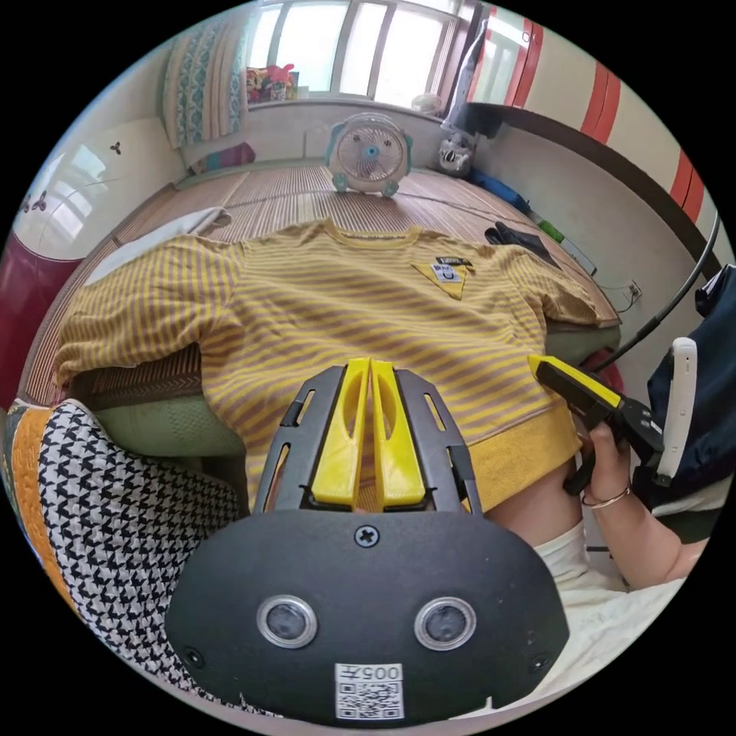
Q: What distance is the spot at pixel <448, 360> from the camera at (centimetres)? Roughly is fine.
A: 28
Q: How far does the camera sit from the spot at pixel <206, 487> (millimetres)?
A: 409
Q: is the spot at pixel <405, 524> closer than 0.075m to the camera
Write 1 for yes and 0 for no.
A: 1
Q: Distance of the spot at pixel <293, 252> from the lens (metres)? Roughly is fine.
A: 0.39
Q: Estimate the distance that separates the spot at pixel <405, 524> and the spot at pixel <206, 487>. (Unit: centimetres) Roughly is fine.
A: 62
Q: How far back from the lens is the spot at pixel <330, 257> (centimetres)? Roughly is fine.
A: 40
